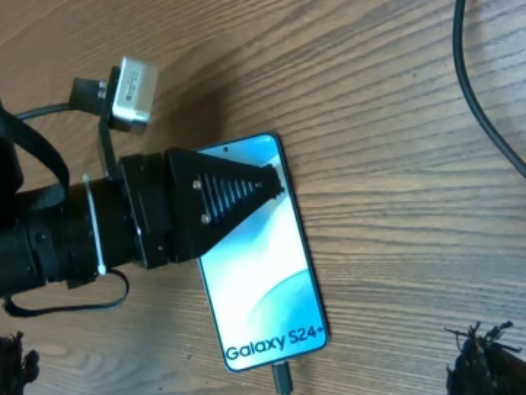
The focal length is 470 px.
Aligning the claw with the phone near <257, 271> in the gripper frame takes 9 mm to the right and 124 mm down.
